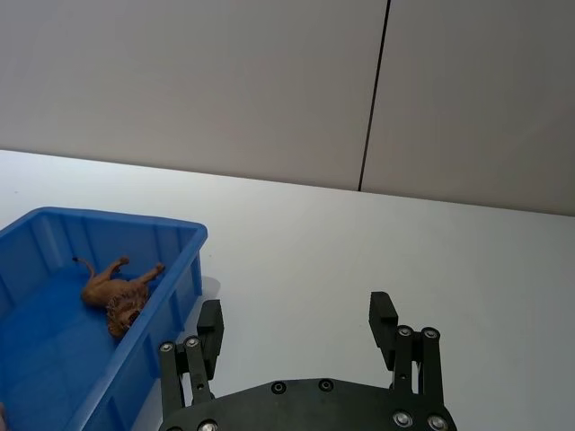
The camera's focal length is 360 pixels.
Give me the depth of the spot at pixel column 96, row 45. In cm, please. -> It's 53.5 centimeters away.
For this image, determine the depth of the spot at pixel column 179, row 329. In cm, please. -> 30.8 centimeters.
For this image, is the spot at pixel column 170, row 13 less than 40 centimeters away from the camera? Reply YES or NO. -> NO
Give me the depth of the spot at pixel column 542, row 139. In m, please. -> It's 0.479 meters away.
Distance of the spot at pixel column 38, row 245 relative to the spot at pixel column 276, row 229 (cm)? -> They're about 26.2 centimeters apart.
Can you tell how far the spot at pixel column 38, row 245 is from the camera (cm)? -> The spot at pixel column 38, row 245 sits about 34.5 centimeters away.
